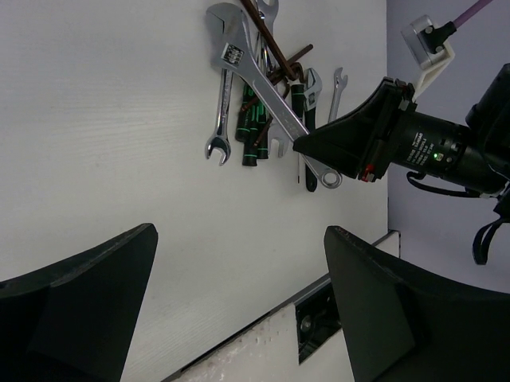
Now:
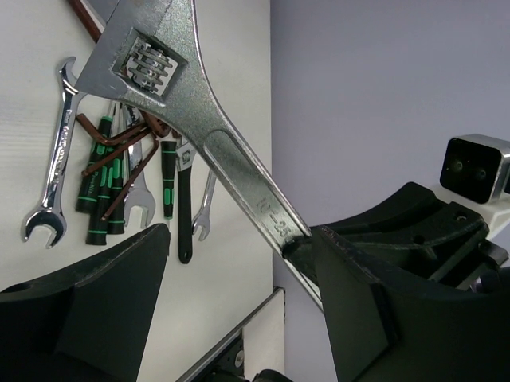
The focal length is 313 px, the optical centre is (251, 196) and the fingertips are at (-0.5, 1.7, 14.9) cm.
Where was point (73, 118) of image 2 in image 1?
[232, 68]
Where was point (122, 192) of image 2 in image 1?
[266, 126]
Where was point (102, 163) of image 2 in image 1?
[252, 102]
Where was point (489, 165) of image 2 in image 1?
out of view
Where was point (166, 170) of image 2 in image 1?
[295, 110]
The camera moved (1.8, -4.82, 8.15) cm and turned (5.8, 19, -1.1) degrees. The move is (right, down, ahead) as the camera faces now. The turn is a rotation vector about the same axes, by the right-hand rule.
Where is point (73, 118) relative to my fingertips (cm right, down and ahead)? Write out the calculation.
Match in image 1: (232, 68)
Lens distortion: small
With the camera's turn undone = (232, 68) rotated by (-5.8, -19, 1.1) degrees = (127, 94)
Parallax in x = 127 - 73 = 54 px
Pixels from centre = 127 - 251 = -124 px
Depth = (focal length · move right - pixels from centre · move ahead) / parallax = (313 · 1.8 - (-124) · 8.15) / 54 = (563.4 - (-1010.6)) / 54 = 1574 / 54 = 29.1 cm
Right of the camera ≈ -16.8 cm
Down from the camera ≈ -7.4 cm
Offset = (right, down, depth) - fingertips = (-16.8, -7.4, 29.1) - (-0.5, 1.7, 14.9) = (-16.3, -9.1, 14.2) cm
Would closing now pinch that exact spot? no
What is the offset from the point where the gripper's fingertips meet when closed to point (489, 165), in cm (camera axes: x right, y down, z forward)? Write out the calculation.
Match in image 1: out of view, so can't triangulate
Depth by eye ≈ 20.3 cm
Right of the camera ≈ 15.7 cm
Down from the camera ≈ -2.1 cm
Offset = (right, down, depth) - fingertips = (15.7, -2.1, 20.3) - (-0.5, 1.7, 14.9) = (16.2, -3.8, 5.4) cm
Would closing now pinch that exact spot? no
